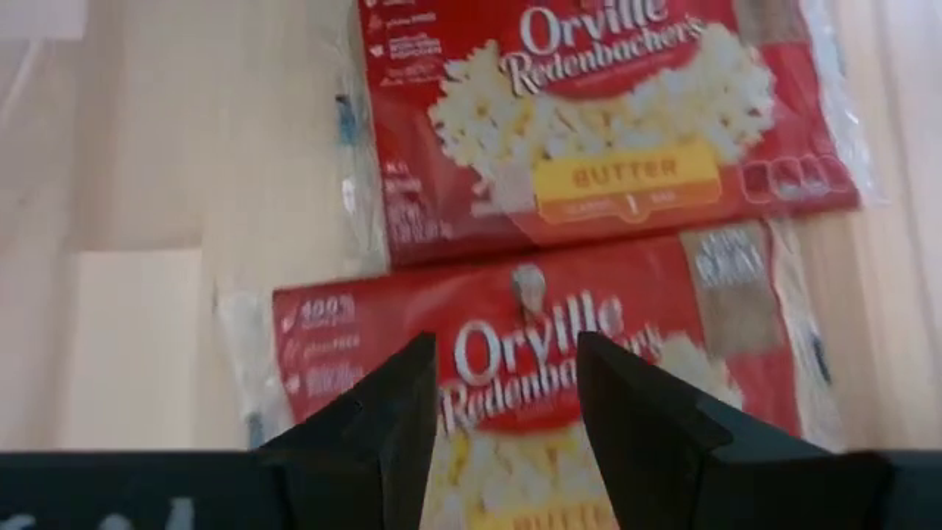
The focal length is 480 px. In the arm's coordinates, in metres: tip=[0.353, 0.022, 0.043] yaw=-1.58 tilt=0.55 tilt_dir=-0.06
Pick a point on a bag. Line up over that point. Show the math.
Bag: pixel (545, 361)
Spot straight below the gripper: (494, 353)
Error right in the image ≈ 0.017 m
Error up in the image ≈ -0.003 m
Image right, in the arm's axes = (cos(yaw), sin(yaw)) = (cos(-1.58), sin(-1.58)) = (-0.009, -1.000)
Image up, in the arm's axes = (-sin(yaw), cos(yaw)) = (1.000, -0.009)
Move = error right · image right + error up · image up = 0.017 · (-0.009, -1.000) + (-0.003) · (1.000, -0.009) = (-0.003, -0.017) m
Goal = tip + move = (0.353, 0.022) + (-0.003, -0.017) = (0.350, 0.005) m
Length of the move = √((-0.003)² + (-0.017)²) = 0.017 m
Lined up before the move (within 0.02 m)? 0.017 < 0.02, so yes
